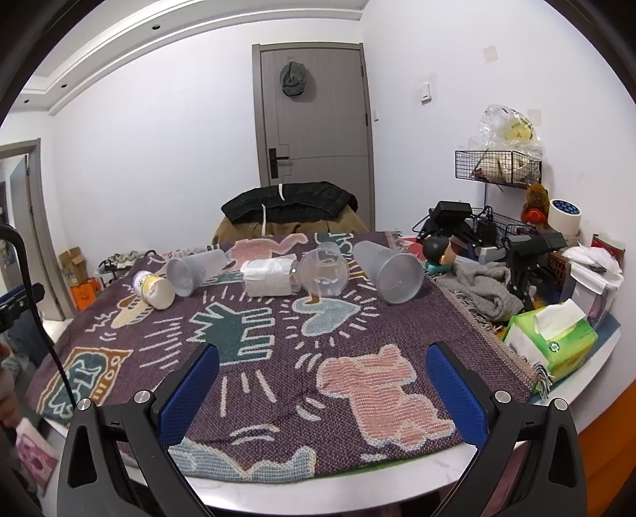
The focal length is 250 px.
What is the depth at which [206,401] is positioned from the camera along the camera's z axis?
0.231 m

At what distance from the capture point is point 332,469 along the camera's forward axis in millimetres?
160

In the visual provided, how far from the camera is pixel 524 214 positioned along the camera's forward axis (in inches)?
18.69

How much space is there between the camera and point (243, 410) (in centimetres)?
22.6

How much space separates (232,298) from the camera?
1.485 feet

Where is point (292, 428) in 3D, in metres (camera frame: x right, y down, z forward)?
(-0.029, 0.152, 0.205)

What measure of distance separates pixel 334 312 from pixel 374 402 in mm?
181

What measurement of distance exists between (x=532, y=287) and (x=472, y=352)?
222 mm

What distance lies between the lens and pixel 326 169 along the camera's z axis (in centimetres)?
177.3

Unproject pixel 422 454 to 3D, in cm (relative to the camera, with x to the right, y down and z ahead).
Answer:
(9.1, 16.4, 16.2)

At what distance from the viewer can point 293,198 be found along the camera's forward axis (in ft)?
2.793

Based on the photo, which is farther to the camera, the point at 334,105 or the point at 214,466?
the point at 334,105

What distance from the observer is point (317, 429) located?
0.669ft

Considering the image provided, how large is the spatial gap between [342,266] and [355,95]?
179.8 cm

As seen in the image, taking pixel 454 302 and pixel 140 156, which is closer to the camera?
pixel 454 302

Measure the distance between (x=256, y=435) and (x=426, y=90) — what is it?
1349mm

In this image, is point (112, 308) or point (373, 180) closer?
point (112, 308)
